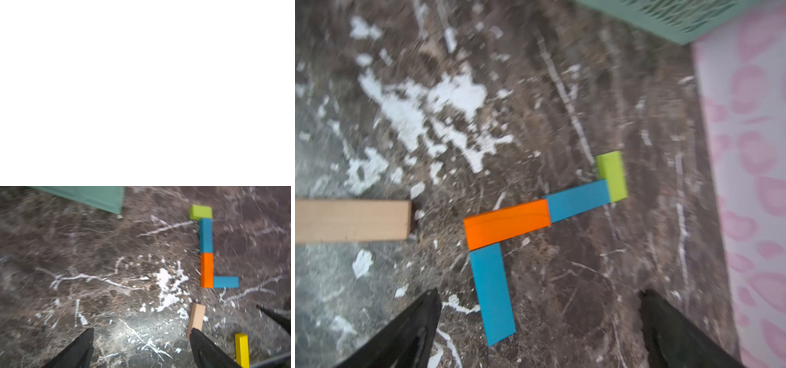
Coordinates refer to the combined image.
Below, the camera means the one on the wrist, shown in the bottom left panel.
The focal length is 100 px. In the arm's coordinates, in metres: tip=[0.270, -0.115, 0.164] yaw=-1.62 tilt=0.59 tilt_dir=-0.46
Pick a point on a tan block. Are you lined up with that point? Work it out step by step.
Tan block: at (196, 318)
Where the gripper would land: (125, 304)
Offset right in the image ≈ 0.183 m
Offset up in the image ≈ -0.039 m
Image right, in the arm's axes = (cos(yaw), sin(yaw)) = (cos(-1.62), sin(-1.62)) = (-0.049, -0.999)
Image up, in the arm's axes = (-sin(yaw), cos(yaw)) = (0.999, -0.049)
Move = offset right × image right + offset up × image up = 0.183 × (-0.049, -0.999) + (-0.039) × (0.999, -0.049) = (-0.048, -0.181) m
Target = tip + move = (0.270, -0.115) + (-0.048, -0.181) = (0.222, -0.296) m
Length of the move = √((-0.048)² + (-0.181)²) = 0.187 m
Lined up (within 0.02 m)? 0.187 ≥ 0.02, so no
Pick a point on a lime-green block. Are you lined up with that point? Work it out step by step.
Lime-green block: at (201, 212)
Where the gripper would land: (125, 304)
Offset right in the image ≈ 0.198 m
Offset up in the image ≈ 0.227 m
Image right, in the arm's axes = (cos(yaw), sin(yaw)) = (cos(-1.62), sin(-1.62)) = (-0.049, -0.999)
Image up, in the arm's axes = (-sin(yaw), cos(yaw)) = (0.999, -0.049)
Move = offset right × image right + offset up × image up = 0.198 × (-0.049, -0.999) + 0.227 × (0.999, -0.049) = (0.217, -0.209) m
Target = tip + move = (0.270, -0.115) + (0.217, -0.209) = (0.487, -0.324) m
Length of the move = √(0.217² + (-0.209)²) = 0.301 m
Lined up (within 0.02 m)? 0.301 ≥ 0.02, so no
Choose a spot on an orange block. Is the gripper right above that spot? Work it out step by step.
Orange block: at (206, 270)
Where the gripper would land: (125, 304)
Offset right in the image ≈ 0.216 m
Offset up in the image ≈ 0.081 m
Image right, in the arm's axes = (cos(yaw), sin(yaw)) = (cos(-1.62), sin(-1.62)) = (-0.049, -0.999)
Image up, in the arm's axes = (-sin(yaw), cos(yaw)) = (0.999, -0.049)
Move = offset right × image right + offset up × image up = 0.216 × (-0.049, -0.999) + 0.081 × (0.999, -0.049) = (0.070, -0.220) m
Target = tip + move = (0.270, -0.115) + (0.070, -0.220) = (0.340, -0.335) m
Length of the move = √(0.070² + (-0.220)²) = 0.231 m
Lined up (within 0.02 m)? 0.231 ≥ 0.02, so no
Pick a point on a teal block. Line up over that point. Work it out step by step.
Teal block: at (206, 235)
Where the gripper would land: (125, 304)
Offset right in the image ≈ 0.215 m
Offset up in the image ≈ 0.169 m
Image right, in the arm's axes = (cos(yaw), sin(yaw)) = (cos(-1.62), sin(-1.62)) = (-0.049, -0.999)
Image up, in the arm's axes = (-sin(yaw), cos(yaw)) = (0.999, -0.049)
Move = offset right × image right + offset up × image up = 0.215 × (-0.049, -0.999) + 0.169 × (0.999, -0.049) = (0.158, -0.223) m
Target = tip + move = (0.270, -0.115) + (0.158, -0.223) = (0.428, -0.338) m
Length of the move = √(0.158² + (-0.223)²) = 0.273 m
Lined up already (within 0.02 m)? 0.273 ≥ 0.02, so no
